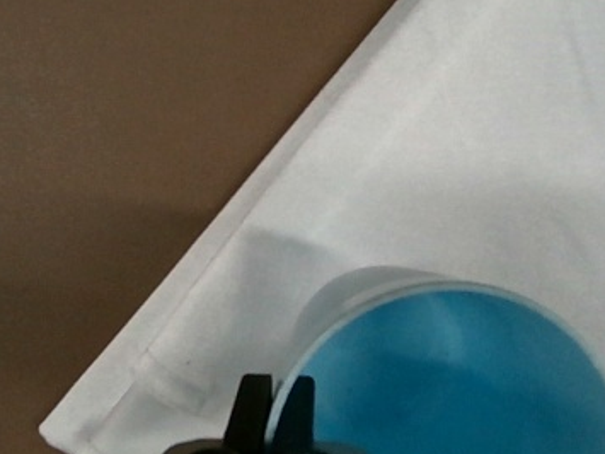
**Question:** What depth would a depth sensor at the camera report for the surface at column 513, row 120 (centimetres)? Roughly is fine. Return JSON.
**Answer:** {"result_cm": 25}

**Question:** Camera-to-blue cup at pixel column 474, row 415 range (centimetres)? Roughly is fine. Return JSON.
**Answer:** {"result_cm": 20}

